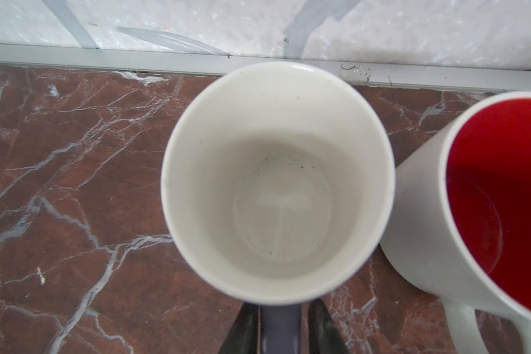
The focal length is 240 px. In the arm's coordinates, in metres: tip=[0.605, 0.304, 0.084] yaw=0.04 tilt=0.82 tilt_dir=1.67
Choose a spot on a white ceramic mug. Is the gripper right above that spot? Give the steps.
White ceramic mug: pixel (526, 215)
Spot straight below the gripper: (277, 309)
Gap right in the image ≈ 0.141 m
Gap up in the image ≈ 0.039 m
Image right, in the arm's axes = (cos(yaw), sin(yaw)) = (cos(0.04), sin(0.04)) = (0.999, 0.040)
Image up, in the arm's axes = (-sin(yaw), cos(yaw)) = (-0.040, 0.999)
Move = gap right × image right + gap up × image up = 0.141 × (0.999, 0.040) + 0.039 × (-0.040, 0.999) = (0.139, 0.045) m
New position = tip + move = (0.605, 0.304) + (0.139, 0.045) = (0.744, 0.349) m
Length of the move = √(0.139² + 0.045²) = 0.146 m
Lined up (within 0.02 m)? 0.146 ≥ 0.02, so no
